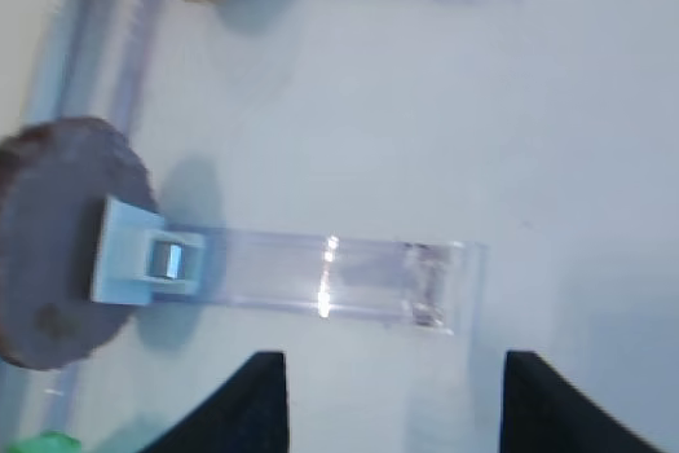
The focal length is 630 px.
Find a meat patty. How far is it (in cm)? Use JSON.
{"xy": [49, 237], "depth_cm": 20.2}
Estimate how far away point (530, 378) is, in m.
0.104
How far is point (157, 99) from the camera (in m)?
0.283
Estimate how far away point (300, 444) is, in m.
0.254
